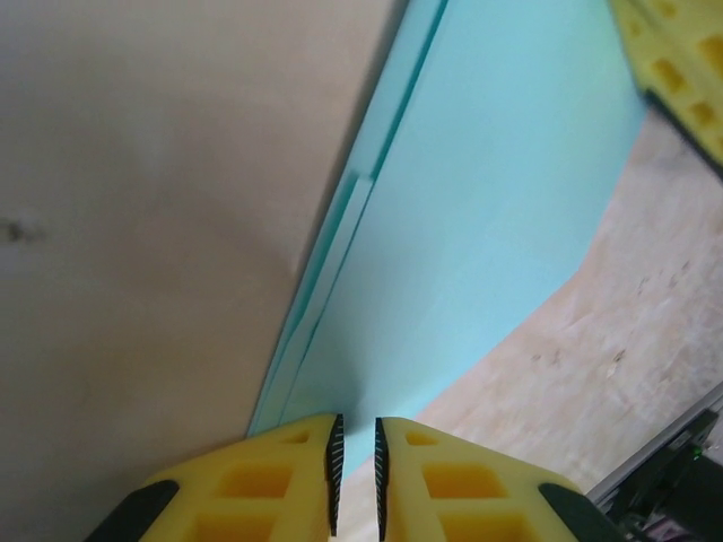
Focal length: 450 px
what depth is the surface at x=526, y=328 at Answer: 0.130 m
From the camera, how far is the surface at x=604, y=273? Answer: 0.149 m
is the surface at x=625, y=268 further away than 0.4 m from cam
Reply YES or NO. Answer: NO
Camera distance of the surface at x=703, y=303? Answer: 0.249 m
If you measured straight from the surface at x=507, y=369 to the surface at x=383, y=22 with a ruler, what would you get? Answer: 0.104 m
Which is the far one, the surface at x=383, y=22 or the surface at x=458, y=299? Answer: The surface at x=458, y=299
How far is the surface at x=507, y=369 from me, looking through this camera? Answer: 0.133 m
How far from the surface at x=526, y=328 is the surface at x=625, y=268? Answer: 0.057 m
